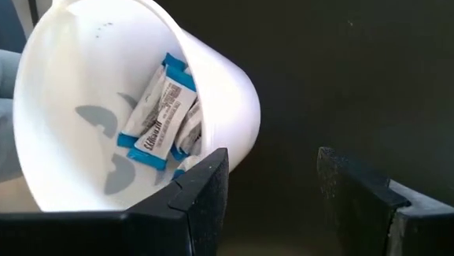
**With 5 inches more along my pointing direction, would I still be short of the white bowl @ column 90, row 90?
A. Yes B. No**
B

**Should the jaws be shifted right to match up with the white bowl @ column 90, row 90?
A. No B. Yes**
A

